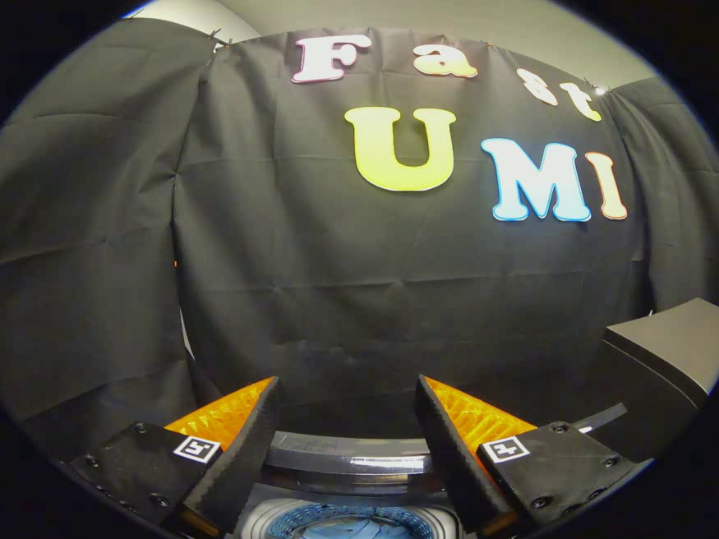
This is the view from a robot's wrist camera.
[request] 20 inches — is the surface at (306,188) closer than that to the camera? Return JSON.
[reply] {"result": false}
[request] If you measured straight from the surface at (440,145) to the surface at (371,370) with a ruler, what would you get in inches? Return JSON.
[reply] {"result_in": 30.9}
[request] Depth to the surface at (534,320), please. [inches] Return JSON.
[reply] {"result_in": 27.6}
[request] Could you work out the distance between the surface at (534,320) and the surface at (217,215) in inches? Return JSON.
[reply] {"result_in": 38.4}
